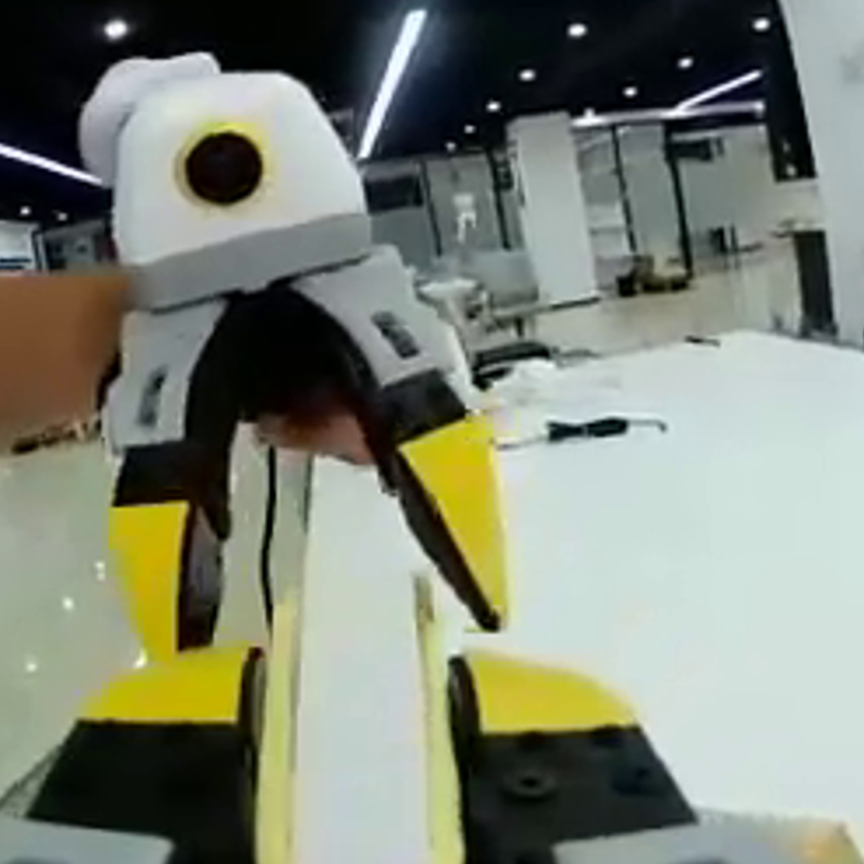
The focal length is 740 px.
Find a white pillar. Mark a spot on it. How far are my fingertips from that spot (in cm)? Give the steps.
Where the fingertips would meet: pixel (431, 632), depth ~ 12.8 cm
White pillar: pixel (547, 183), depth ~ 526.6 cm
Forward = object depth - fingertip depth = 526.6 - 12.8 = 513.8 cm
Right of the fingertips ~ 130.0 cm
Down from the fingertips ~ -115.2 cm
Straight-line distance = sqrt(forward**2 + right**2 + down**2) = sqrt(513.8**2 + 130.0**2 + (-115.2)**2) = 542.4 cm
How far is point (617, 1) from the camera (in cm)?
418.8
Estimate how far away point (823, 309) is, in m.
3.197
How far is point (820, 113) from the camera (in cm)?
285.0
